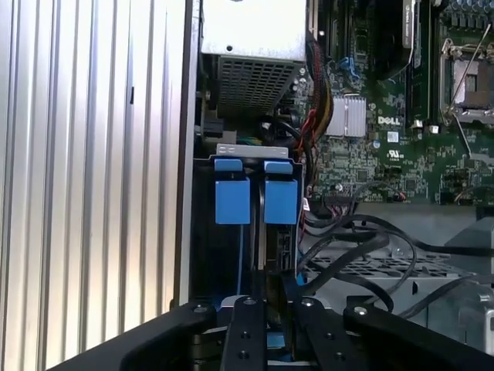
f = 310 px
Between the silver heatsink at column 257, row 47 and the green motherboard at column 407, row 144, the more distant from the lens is the green motherboard.
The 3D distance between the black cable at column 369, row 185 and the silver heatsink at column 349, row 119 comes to 7.5 centimetres.
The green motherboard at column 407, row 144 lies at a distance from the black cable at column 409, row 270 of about 15.6 centimetres.
